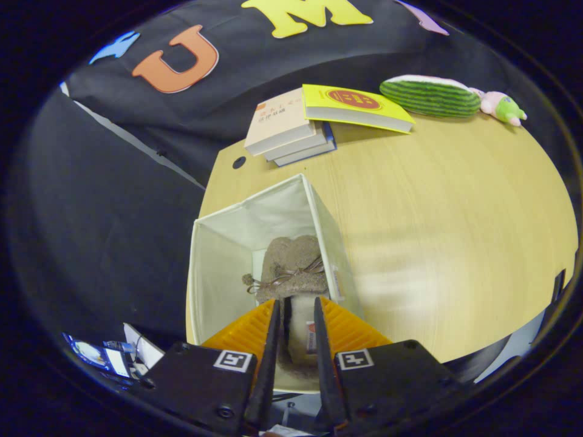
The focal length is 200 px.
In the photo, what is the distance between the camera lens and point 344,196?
0.40 metres

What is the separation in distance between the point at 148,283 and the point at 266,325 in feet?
2.95

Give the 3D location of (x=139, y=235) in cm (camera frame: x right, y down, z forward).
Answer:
(-66.7, 7.8, 68.9)

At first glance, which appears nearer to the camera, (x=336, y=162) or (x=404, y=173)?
(x=404, y=173)

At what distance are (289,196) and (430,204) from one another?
0.26 m

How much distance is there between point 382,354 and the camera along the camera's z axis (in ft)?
0.20

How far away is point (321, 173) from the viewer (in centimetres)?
45.7

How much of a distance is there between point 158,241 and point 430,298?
0.99m

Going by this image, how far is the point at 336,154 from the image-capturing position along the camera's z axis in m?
0.47

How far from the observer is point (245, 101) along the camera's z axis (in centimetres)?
59.8

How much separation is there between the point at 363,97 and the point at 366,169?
24.1 centimetres

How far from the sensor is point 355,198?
38.6 centimetres

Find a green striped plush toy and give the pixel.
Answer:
(432, 96)

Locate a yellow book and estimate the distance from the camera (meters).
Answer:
(356, 106), 0.361 meters

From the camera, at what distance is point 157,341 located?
0.60 m

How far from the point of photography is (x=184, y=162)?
87.3 cm

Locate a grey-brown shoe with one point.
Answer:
[293, 270]

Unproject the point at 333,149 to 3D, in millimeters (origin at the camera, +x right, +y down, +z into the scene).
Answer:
(106, -205, 474)

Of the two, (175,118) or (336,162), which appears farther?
(175,118)

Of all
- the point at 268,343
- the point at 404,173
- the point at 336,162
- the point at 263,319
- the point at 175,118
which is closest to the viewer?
the point at 268,343

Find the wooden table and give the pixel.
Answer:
(447, 243)

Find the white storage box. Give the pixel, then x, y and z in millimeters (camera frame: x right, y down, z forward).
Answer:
(217, 267), at (-124, 92, 306)
